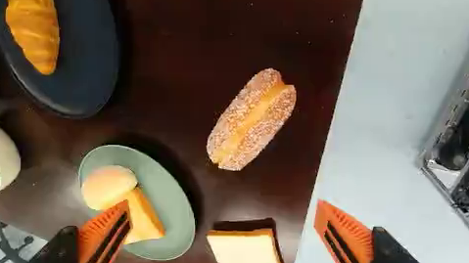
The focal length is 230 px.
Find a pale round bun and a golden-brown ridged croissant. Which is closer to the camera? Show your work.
Pale round bun: pixel (108, 186), depth ≈ 37.4 cm
Golden-brown ridged croissant: pixel (33, 19), depth ≈ 30.9 cm
Compare the depths: 30.9 < 37.4
Closer to the camera: golden-brown ridged croissant
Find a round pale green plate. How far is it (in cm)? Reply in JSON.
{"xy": [181, 214], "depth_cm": 40.7}
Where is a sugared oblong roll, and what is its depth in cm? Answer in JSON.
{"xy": [252, 120], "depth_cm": 24.5}
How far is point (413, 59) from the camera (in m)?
0.740
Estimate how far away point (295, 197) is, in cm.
32.9
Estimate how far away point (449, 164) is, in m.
0.827
